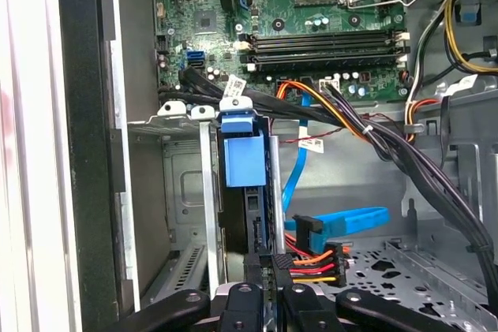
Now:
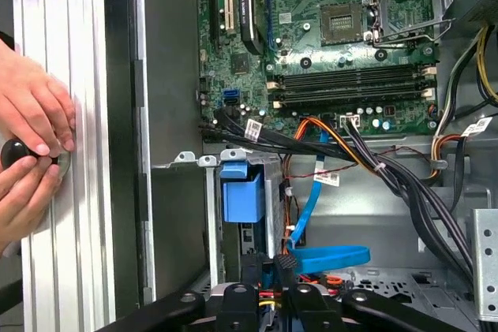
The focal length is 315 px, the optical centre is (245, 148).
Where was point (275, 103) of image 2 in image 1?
[250, 66]
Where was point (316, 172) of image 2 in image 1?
[300, 137]
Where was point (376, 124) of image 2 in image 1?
[352, 91]
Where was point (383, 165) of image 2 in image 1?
[370, 127]
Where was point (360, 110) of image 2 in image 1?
[337, 75]
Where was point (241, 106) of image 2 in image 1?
[209, 69]
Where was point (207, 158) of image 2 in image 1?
[201, 108]
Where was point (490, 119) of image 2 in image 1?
[475, 76]
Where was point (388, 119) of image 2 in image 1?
[363, 86]
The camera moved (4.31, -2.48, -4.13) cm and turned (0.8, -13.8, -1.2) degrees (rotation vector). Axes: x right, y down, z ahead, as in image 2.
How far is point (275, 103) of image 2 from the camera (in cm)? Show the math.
In image 1: (250, 66)
Lens distortion: small
Without the rotation = (250, 66) rotated by (-0.8, 13.8, 1.2) degrees = (329, 69)
Disparity in x = 329 - 275 = 54 px
Pixels from centre = 329 - 245 = 84 px
Depth = (focal length * move right - pixels from centre * move ahead) / disparity = (315 * 4.31 - 84 * (-4.13)) / 54 = (1357.65 - (-346.92)) / 54 = 1704.57 / 54 = 31.6 cm
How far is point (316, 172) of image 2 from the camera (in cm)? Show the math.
In image 1: (300, 137)
Lens distortion: small
Without the rotation = (300, 137) rotated by (-0.8, 13.8, 1.2) degrees = (383, 143)
Disparity in x = 383 - 316 = 67 px
Pixels from centre = 383 - 245 = 138 px
Depth = (focal length * move right - pixels from centre * move ahead) / disparity = (315 * 4.31 - 138 * (-4.13)) / 67 = (1357.65 - (-569.94)) / 67 = 1927.59 / 67 = 28.8 cm
